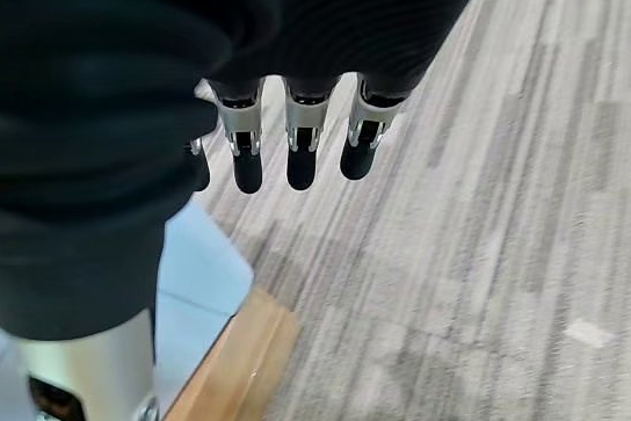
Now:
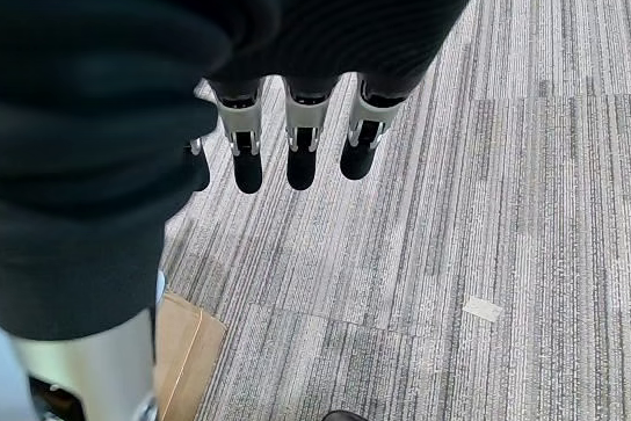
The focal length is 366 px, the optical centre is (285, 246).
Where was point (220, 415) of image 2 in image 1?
[292, 409]
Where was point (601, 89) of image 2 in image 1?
out of view
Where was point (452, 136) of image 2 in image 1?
[566, 141]
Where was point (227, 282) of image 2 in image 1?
[306, 282]
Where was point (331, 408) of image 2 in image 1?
[405, 419]
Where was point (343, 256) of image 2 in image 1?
[429, 265]
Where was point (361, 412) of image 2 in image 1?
out of view
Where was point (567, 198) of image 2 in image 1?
out of view
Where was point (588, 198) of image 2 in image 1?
out of view
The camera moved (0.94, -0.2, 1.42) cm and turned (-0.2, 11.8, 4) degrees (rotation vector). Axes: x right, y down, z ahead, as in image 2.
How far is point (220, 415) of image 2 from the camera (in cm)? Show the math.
In image 1: (292, 409)
Lens distortion: small
Corrected for the turn = (292, 409) rotated by (0.2, -11.8, -4) degrees = (228, 412)
Parallax in x = 228 - 220 = 8 px, too small to triangulate
Depth by eye ~ 58.0 cm
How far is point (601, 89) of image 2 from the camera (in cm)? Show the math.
In image 1: out of view, so can't triangulate
Depth by eye ~ 62.7 cm
